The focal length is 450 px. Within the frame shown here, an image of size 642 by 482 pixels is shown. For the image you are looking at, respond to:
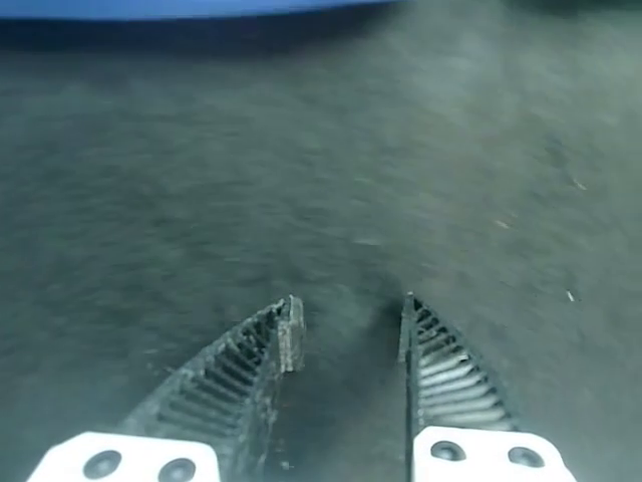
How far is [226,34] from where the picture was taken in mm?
124

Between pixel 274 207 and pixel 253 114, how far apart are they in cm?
2.6

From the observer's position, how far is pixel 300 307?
11.7 cm

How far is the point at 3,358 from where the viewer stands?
0.118m

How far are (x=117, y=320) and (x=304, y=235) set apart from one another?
5.5 cm

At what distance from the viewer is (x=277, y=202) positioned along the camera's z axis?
127 mm

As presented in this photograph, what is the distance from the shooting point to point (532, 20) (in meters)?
0.138

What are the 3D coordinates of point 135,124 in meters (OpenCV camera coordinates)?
(-0.052, -0.031, 0.121)

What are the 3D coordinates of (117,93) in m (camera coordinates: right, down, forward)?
(-0.057, -0.039, 0.120)

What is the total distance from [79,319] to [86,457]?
0.059 metres

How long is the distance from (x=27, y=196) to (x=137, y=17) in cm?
5.5

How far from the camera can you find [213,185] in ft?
0.408

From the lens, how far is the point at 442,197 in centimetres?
13.5

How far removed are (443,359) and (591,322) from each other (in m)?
0.071

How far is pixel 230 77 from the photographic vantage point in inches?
4.89

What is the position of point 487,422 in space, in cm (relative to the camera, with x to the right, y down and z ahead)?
(2.9, 3.4, 8.6)

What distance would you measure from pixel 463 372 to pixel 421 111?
0.075 meters

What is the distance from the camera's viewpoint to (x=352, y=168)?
0.130 meters
